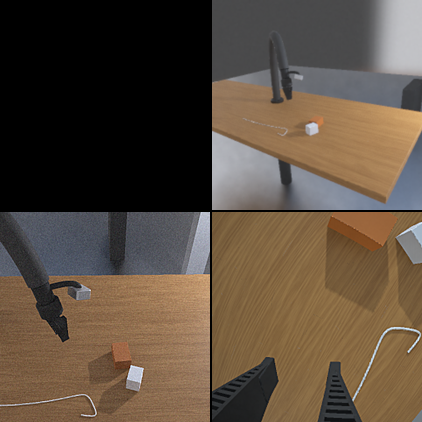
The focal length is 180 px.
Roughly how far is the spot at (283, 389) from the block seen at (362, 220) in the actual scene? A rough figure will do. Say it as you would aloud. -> Ten inches
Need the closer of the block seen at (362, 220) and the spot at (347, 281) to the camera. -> The block seen at (362, 220)
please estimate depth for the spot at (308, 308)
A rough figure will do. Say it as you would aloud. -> Nine inches
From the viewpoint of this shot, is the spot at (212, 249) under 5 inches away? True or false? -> False
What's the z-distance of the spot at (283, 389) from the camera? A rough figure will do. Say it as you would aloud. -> Ten inches
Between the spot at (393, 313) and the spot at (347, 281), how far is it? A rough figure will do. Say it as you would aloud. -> Three inches
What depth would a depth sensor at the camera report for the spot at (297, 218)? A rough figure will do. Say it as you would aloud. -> Eight inches
